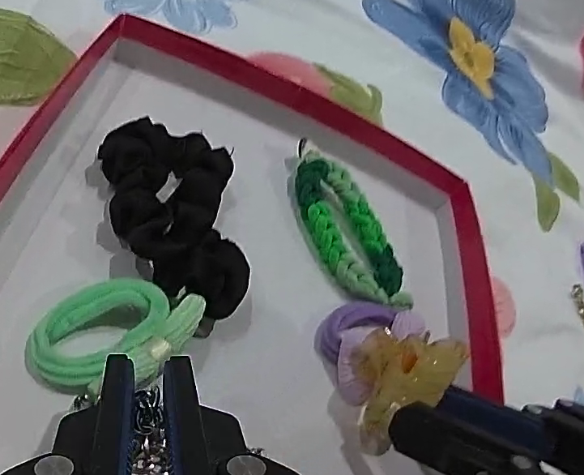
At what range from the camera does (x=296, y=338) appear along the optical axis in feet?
0.629

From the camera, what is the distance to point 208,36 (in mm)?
266

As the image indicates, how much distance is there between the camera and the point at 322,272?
0.218 meters

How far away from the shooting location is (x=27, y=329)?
13.5 centimetres

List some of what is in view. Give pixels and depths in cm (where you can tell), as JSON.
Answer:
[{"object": "black scrunchie", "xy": [169, 207], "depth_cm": 17.5}, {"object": "purple hair tie", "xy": [351, 340]}, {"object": "red-rimmed tray", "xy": [15, 154], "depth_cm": 14.6}, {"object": "green braided band", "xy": [347, 231]}, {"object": "light green hair tie", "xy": [88, 336]}]

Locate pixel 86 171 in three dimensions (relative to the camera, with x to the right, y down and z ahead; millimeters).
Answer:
(-77, -26, 177)

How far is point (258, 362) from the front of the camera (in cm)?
17.7

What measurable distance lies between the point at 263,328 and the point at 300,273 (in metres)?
0.034

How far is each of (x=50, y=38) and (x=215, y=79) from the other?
0.085 metres

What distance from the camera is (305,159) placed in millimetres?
241

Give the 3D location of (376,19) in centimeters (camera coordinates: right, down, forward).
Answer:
(7.6, -17.1, 37.3)

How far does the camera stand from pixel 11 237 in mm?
145

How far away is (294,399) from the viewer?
0.176 meters

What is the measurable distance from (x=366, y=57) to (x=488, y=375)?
0.220 meters

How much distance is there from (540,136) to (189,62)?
43.5 cm

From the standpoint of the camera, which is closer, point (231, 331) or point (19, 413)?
point (19, 413)

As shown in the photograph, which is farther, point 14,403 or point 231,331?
point 231,331

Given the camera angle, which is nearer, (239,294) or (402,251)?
(239,294)
